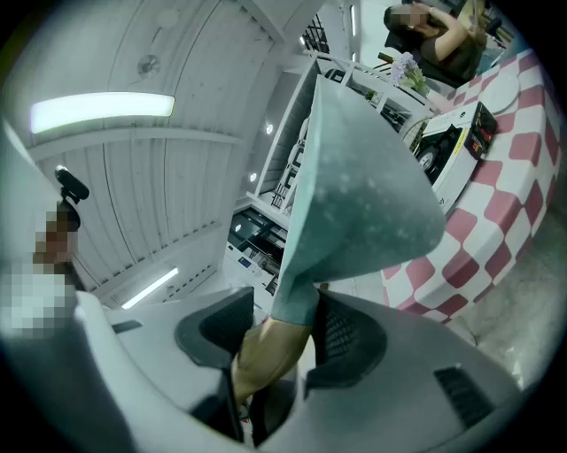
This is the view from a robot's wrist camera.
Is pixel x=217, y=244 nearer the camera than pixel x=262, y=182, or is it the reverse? It looks like pixel x=262, y=182 is nearer.
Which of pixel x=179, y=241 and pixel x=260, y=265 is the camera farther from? Pixel x=260, y=265, I'd say.
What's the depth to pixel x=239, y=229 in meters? Roughly 5.89 meters from the viewpoint.
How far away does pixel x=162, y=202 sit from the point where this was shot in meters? Close to 1.52 meters.
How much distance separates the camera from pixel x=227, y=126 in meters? Estimated at 1.73 meters.
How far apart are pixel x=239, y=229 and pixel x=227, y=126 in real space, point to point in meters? Close to 4.63 meters.
